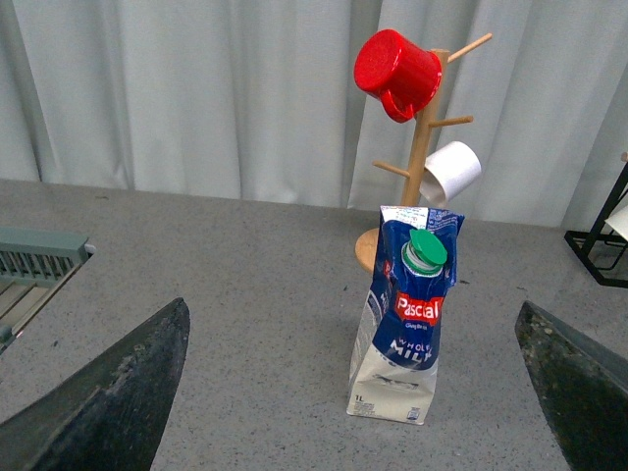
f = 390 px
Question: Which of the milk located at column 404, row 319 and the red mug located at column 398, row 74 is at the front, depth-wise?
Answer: milk

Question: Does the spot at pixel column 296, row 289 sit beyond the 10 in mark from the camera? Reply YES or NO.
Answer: YES.

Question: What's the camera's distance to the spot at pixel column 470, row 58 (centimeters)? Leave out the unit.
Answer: 55.3

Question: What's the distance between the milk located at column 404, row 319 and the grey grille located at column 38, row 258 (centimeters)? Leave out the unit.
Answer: 56.3

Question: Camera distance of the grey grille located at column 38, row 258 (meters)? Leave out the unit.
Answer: 0.580

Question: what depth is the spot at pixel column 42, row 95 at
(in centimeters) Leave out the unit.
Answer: 64.1

